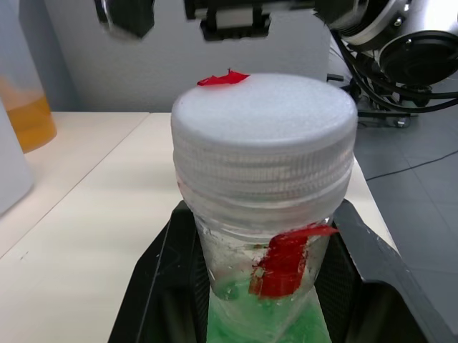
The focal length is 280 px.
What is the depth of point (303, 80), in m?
0.07
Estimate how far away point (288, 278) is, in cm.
6.3
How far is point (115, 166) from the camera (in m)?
0.42
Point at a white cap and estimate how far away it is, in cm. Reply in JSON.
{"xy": [260, 119], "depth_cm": 5.6}
